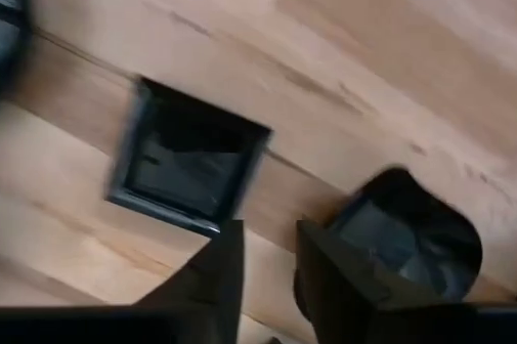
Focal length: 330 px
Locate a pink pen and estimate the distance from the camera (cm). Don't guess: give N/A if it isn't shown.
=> N/A
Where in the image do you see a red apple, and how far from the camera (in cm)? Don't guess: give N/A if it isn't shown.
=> N/A
